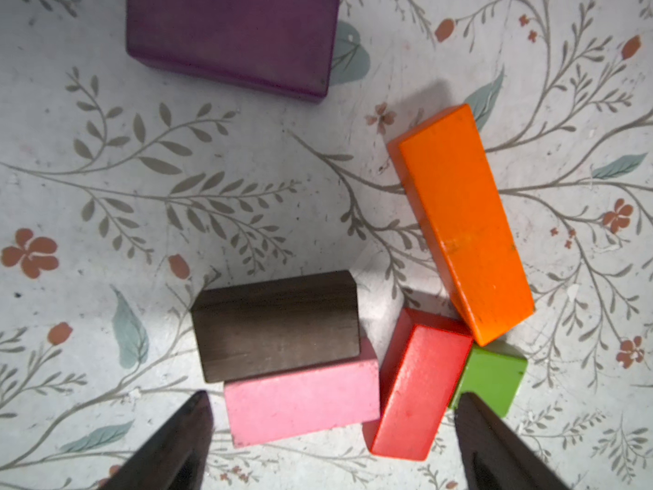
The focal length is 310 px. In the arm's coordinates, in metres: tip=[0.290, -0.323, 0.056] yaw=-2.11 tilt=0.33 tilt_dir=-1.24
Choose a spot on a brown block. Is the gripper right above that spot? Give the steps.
Brown block: at (278, 324)
Going straight down, the gripper lands at: (321, 355)
Gap right in the picture ≈ -0.016 m
Gap up in the picture ≈ 0.014 m
Picture right, in the arm's axes = (cos(yaw), sin(yaw)) = (cos(-2.11), sin(-2.11)) = (-0.513, -0.858)
Picture up, in the arm's axes = (-sin(yaw), cos(yaw)) = (0.858, -0.513)
Move = gap right * picture right + gap up * picture up = -0.016 * (-0.513, -0.858) + 0.014 * (0.858, -0.513) = (0.020, 0.007) m
New position = tip + move = (0.290, -0.323) + (0.020, 0.007) = (0.310, -0.316) m
Length of the move = sqrt(0.020^2 + 0.007^2) = 0.021 m
Lined up (within 0.02 m)? 0.021 >= 0.02, so no
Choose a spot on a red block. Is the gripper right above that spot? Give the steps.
Red block: at (416, 386)
Going straight down, the gripper lands at: (321, 355)
Gap right in the picture ≈ 0.040 m
Gap up in the picture ≈ -0.018 m
Picture right, in the arm's axes = (cos(yaw), sin(yaw)) = (cos(-2.11), sin(-2.11)) = (-0.513, -0.858)
Picture up, in the arm's axes = (-sin(yaw), cos(yaw)) = (0.858, -0.513)
Move = gap right * picture right + gap up * picture up = 0.040 * (-0.513, -0.858) + (-0.018) * (0.858, -0.513) = (-0.036, -0.025) m
New position = tip + move = (0.290, -0.323) + (-0.036, -0.025) = (0.254, -0.348) m
Length of the move = sqrt((-0.036)^2 + (-0.025)^2) = 0.044 m
Lined up (within 0.02 m)? 0.044 >= 0.02, so no
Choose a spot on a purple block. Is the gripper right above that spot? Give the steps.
Purple block: at (228, 27)
Going straight down, the gripper lands at: (321, 355)
Gap right in the picture ≈ -0.027 m
Gap up in the picture ≈ 0.105 m
Picture right, in the arm's axes = (cos(yaw), sin(yaw)) = (cos(-2.11), sin(-2.11)) = (-0.513, -0.858)
Picture up, in the arm's axes = (-sin(yaw), cos(yaw)) = (0.858, -0.513)
Move = gap right * picture right + gap up * picture up = -0.027 * (-0.513, -0.858) + 0.105 * (0.858, -0.513) = (0.104, -0.031) m
New position = tip + move = (0.290, -0.323) + (0.104, -0.031) = (0.394, -0.354) m
Length of the move = sqrt(0.104^2 + (-0.031)^2) = 0.109 m
Lined up (within 0.02 m)? 0.109 >= 0.02, so no
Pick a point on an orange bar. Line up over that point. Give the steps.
Orange bar: at (464, 225)
Going straight down, the gripper lands at: (321, 355)
Gap right in the picture ≈ 0.055 m
Gap up in the picture ≈ 0.047 m
Picture right, in the arm's axes = (cos(yaw), sin(yaw)) = (cos(-2.11), sin(-2.11)) = (-0.513, -0.858)
Picture up, in the arm's axes = (-sin(yaw), cos(yaw)) = (0.858, -0.513)
Move = gap right * picture right + gap up * picture up = 0.055 * (-0.513, -0.858) + 0.047 * (0.858, -0.513) = (0.012, -0.071) m
New position = tip + move = (0.290, -0.323) + (0.012, -0.071) = (0.302, -0.394) m
Length of the move = sqrt(0.012^2 + (-0.071)^2) = 0.072 m
Lined up before the move (within 0.02 m)? 0.072 >= 0.02, so no
